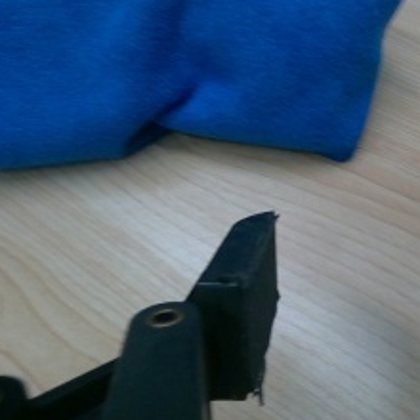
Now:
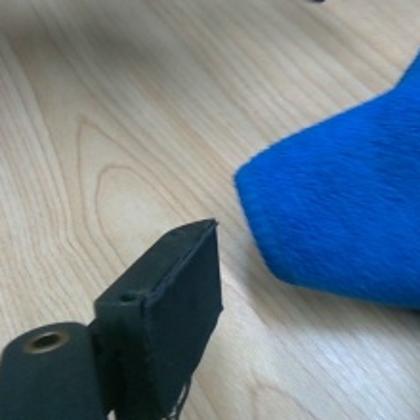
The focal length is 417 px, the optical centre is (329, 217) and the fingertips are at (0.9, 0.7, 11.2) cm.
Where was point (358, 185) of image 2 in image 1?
out of view
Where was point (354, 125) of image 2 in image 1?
out of view
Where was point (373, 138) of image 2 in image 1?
out of view
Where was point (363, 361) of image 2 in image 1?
[19, 214]
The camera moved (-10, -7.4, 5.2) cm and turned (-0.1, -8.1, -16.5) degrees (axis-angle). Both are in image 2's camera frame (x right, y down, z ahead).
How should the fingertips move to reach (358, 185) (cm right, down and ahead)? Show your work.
Match in image 1: out of view, so can't triangulate
Estimated depth ≈ 11.7 cm
Right of the camera = (x − centre x) × depth ÷ focal length = (358 − 329) × 11.7 ÷ 417 = 0.8 cm
Down from the camera = (y − centre y) × depth ÷ focal length = (185 − 217) × 11.7 ÷ 417 = -0.9 cm
From the fingertips = (right, down, depth) − fingertips = (0.8, -0.9, 11.7) − (0.9, 0.7, 11.2) = (-0.1, -1.6, 0.5) cm
Is that point where the fingertips would close? maybe
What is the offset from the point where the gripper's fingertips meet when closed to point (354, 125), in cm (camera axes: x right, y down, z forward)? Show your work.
Match in image 1: out of view, so can't triangulate
Estimated depth ≈ 12.1 cm
Right of the camera = (x − centre x) × depth ÷ focal length = (354 − 329) × 12.1 ÷ 417 = 0.7 cm
Down from the camera = (y − centre y) × depth ÷ focal length = (125 − 217) × 12.1 ÷ 417 = -2.7 cm
From the fingertips = (right, down, depth) − fingertips = (0.7, -2.7, 12.1) − (0.9, 0.7, 11.2) = (-0.2, -3.4, 0.9) cm
Is that point where the fingertips would close? no
